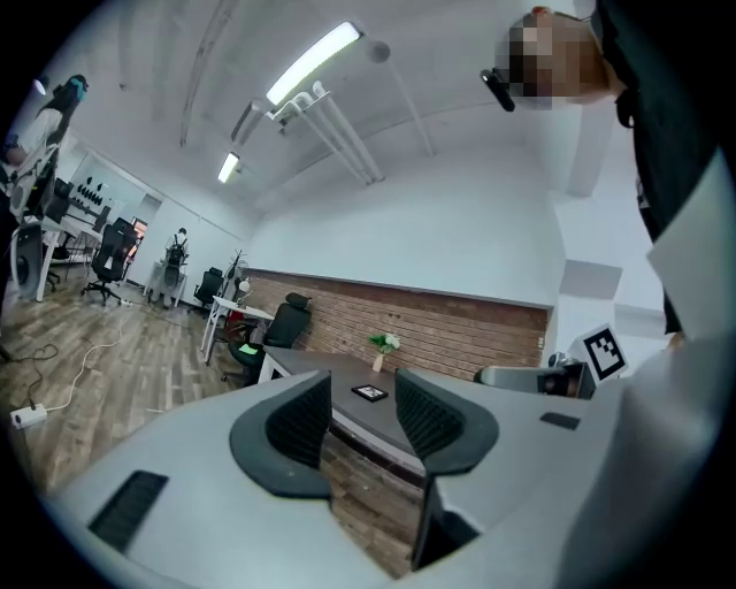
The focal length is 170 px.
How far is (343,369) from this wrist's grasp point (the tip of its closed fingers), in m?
0.998

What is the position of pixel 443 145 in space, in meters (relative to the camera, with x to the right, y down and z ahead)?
(0.869, -1.634, 1.539)

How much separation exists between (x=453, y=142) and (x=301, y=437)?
2409mm

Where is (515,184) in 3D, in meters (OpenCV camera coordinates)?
(1.250, -0.880, 1.054)

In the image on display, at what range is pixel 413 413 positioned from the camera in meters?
0.081

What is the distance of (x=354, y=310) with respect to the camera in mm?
1677

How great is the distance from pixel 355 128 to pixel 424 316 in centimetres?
231.3

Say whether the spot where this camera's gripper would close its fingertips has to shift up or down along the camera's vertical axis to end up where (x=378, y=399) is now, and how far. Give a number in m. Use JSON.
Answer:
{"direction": "down", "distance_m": 0.427}

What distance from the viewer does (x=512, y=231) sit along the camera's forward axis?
0.994 meters

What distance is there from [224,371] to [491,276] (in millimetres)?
2750

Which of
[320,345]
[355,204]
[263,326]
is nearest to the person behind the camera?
[320,345]

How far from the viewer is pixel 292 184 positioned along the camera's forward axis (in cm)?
290.2

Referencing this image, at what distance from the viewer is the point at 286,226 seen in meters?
3.001

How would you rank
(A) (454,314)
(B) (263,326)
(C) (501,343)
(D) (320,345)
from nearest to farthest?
(C) (501,343), (A) (454,314), (D) (320,345), (B) (263,326)

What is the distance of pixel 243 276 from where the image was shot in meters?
3.825

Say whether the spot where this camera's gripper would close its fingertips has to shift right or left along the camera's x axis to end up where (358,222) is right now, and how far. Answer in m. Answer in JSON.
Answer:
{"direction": "left", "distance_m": 0.103}

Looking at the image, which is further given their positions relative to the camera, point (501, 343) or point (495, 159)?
point (495, 159)

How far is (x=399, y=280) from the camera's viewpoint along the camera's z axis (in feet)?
4.484

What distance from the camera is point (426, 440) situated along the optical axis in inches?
2.70

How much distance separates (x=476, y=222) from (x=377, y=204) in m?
1.078

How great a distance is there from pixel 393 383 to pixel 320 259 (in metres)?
1.587

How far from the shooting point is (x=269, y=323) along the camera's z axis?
2.316 meters

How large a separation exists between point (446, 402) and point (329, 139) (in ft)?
7.561

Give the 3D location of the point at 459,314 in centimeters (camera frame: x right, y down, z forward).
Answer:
(67.1, 18.3, 116.3)

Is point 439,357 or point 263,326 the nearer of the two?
point 439,357

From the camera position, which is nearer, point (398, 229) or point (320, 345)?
point (398, 229)

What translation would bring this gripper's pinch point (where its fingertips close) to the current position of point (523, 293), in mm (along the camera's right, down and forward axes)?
(962, -25, 747)
